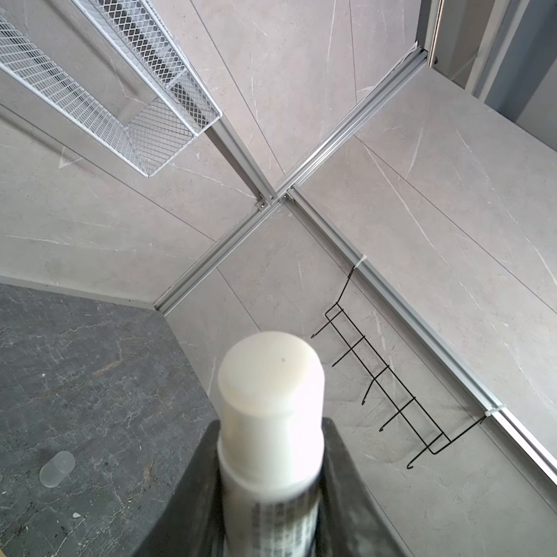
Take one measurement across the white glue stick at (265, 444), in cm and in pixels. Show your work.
Physical size ≈ 2.4 cm
Edge pixels: (217, 444), (323, 444)
Apparent size = 323 - 217 = 106 px
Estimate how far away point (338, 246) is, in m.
0.755
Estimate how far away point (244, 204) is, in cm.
81.7
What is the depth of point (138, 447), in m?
0.482
